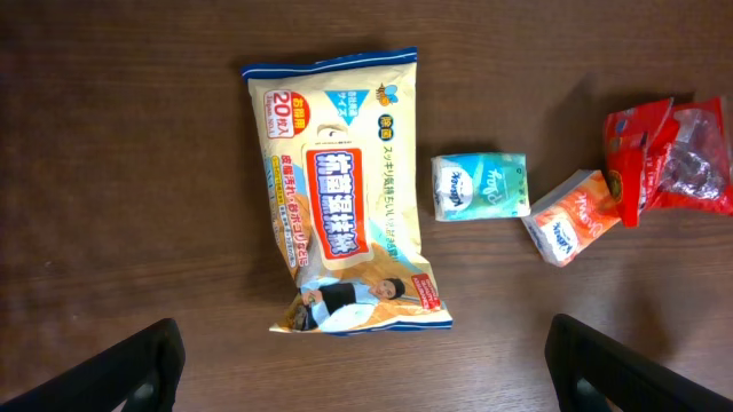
Query: If image x increased to the left instead, would the x of the green packet at (479, 179) minus the x of the yellow wipes pack at (335, 104) be positive or negative?
[A] positive [B] negative
Result: B
Query: Suppose the green packet at (479, 179) is centered in the frame; which way should the camera turn to center the yellow wipes pack at (335, 104) instead, right or left?
[A] right [B] left
Result: B
